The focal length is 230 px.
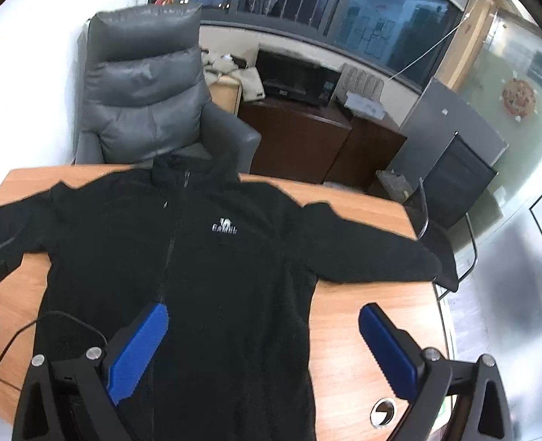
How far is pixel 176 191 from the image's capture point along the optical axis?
1.594ft

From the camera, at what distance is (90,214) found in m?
0.394

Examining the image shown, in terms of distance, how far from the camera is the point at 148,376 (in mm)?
255

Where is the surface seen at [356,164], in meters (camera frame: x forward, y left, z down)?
(1.664, -0.650, -0.428)

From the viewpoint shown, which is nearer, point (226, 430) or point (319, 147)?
point (226, 430)

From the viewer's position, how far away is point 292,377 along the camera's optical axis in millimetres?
309

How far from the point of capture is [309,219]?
51.6 centimetres

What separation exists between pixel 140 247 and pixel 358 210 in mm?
547

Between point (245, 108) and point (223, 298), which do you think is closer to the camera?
point (223, 298)

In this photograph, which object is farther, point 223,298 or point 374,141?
point 374,141

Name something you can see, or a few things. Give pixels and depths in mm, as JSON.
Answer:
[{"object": "bare table", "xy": [367, 288], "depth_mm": 468}]

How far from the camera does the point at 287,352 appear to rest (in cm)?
33.3

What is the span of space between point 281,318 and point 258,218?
0.212 m

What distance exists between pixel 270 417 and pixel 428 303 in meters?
0.486

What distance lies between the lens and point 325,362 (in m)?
0.351

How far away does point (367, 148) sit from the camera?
5.090ft

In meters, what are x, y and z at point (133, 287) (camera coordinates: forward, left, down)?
(0.337, 0.234, 0.112)

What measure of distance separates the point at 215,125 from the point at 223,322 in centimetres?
88.1
